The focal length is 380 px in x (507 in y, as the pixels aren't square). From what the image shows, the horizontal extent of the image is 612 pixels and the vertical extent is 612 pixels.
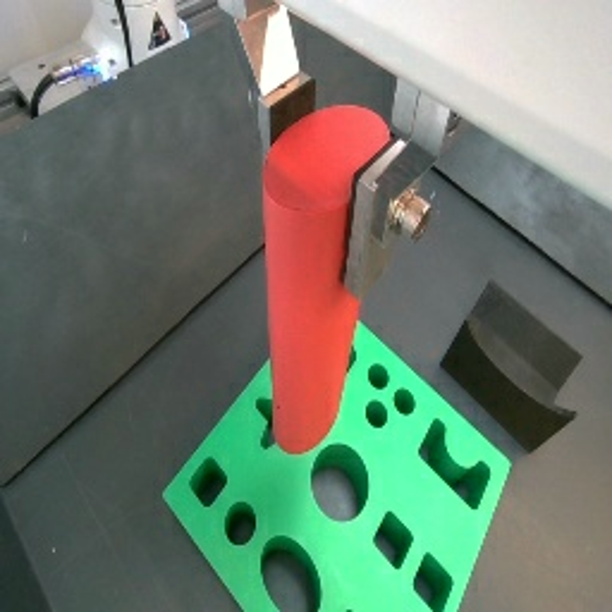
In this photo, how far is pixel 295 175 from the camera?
0.421ft

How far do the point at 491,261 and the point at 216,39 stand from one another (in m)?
0.433

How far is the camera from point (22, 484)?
36.4 cm

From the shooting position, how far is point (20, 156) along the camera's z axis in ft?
1.077

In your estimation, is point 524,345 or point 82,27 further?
point 82,27

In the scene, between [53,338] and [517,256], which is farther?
[517,256]

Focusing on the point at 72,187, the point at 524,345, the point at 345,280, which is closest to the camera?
the point at 345,280

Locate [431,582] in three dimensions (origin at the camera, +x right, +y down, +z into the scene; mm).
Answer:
(121, 187, 337)

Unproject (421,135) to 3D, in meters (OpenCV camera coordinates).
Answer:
(0.036, -0.038, 0.110)

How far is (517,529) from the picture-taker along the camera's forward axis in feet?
1.232

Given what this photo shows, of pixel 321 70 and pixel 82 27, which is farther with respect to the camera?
pixel 82 27

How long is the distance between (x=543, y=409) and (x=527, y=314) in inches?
4.35

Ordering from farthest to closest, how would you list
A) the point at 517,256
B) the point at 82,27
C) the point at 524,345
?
the point at 82,27, the point at 517,256, the point at 524,345

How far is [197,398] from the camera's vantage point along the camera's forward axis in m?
0.416

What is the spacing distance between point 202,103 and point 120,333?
8.76 inches

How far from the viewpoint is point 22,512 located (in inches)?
13.91

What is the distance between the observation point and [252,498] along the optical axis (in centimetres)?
32.6

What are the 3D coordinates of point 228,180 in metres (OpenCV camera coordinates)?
(-0.090, -0.123, 0.478)

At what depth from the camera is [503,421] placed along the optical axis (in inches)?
16.50

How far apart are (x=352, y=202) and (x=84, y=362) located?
1.197ft

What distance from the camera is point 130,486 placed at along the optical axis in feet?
1.215

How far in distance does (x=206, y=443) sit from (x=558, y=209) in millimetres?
530

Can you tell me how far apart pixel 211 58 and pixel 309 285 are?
0.393 m
